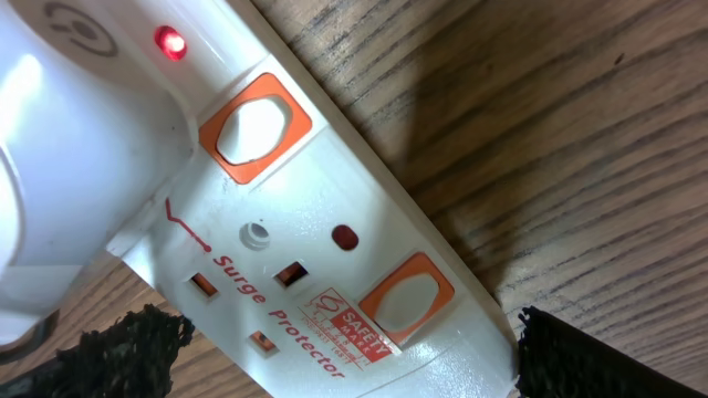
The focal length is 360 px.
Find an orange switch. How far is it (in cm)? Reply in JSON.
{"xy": [414, 292], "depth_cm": 8.8}
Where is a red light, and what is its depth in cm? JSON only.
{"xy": [170, 42], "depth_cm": 7.1}
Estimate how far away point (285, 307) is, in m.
0.091
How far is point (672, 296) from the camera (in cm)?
10.5
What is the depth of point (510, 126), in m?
0.093
